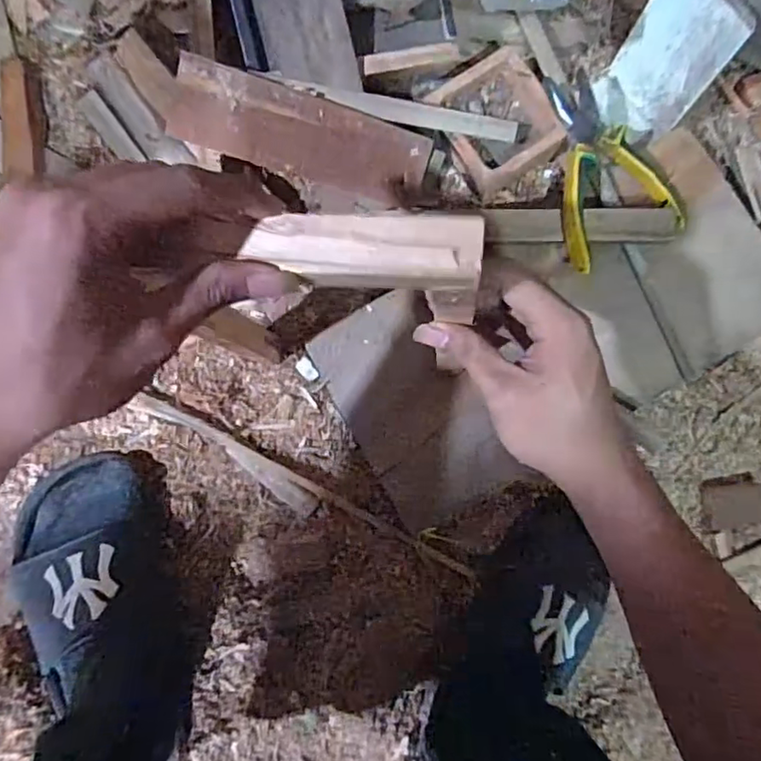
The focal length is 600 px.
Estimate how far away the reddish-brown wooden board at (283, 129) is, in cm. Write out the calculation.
Opposite edges: (173, 93), (423, 178)
True size across the line of sight ~ 20.8 cm
Size in the image = sqrt((423 - 173)**2 + (178 - 93)**2) = 264 px
Distance from the camera = focal length * true size / size in the image = 600 * 20.8 / 264 = 47.3 cm
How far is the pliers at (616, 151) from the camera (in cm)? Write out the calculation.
Opposite edges: (544, 79), (683, 231)
True size across the line of sight ~ 17.3 cm
Size in the image = sqrt((683 - 544)**2 + (231 - 79)**2) = 206 px
Distance from the camera = focal length * true size / size in the image = 600 * 17.3 / 206 = 50.4 cm
